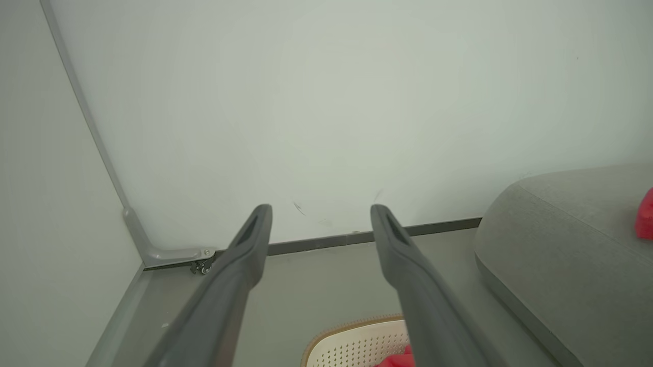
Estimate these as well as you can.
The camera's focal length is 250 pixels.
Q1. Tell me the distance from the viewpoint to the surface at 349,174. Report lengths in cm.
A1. 78.5

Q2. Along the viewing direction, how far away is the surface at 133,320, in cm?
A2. 64.5

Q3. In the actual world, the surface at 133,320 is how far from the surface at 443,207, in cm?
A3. 102.9

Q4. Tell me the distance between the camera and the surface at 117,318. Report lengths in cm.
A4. 60.0

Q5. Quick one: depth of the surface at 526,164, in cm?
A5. 87.6

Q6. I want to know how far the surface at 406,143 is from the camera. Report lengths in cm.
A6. 76.9

